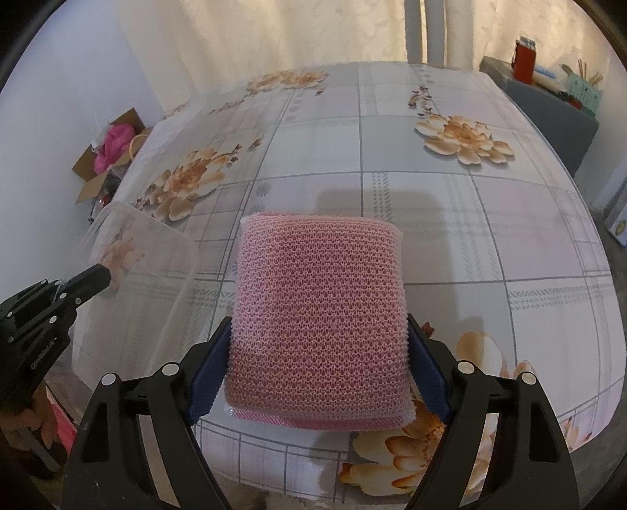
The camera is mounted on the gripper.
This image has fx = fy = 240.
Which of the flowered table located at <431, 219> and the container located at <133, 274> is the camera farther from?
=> the container
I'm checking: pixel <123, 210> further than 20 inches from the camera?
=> no
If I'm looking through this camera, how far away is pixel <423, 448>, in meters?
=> 0.084 meters
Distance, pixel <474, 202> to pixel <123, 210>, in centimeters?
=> 37.9 centimeters
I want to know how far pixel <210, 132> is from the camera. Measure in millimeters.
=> 271 millimeters
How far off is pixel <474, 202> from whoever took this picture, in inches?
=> 5.8 inches
